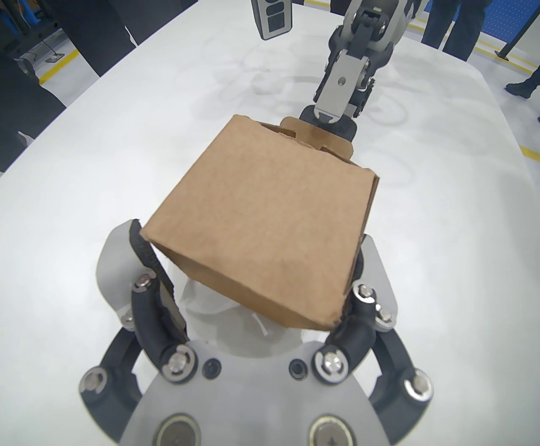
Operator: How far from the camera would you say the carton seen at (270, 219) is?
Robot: 0.081 metres
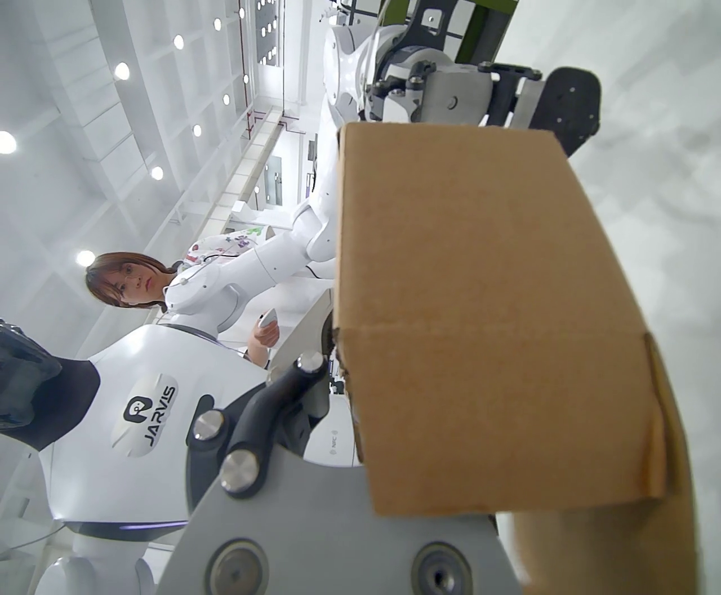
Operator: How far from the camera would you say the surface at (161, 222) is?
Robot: 5.160 metres
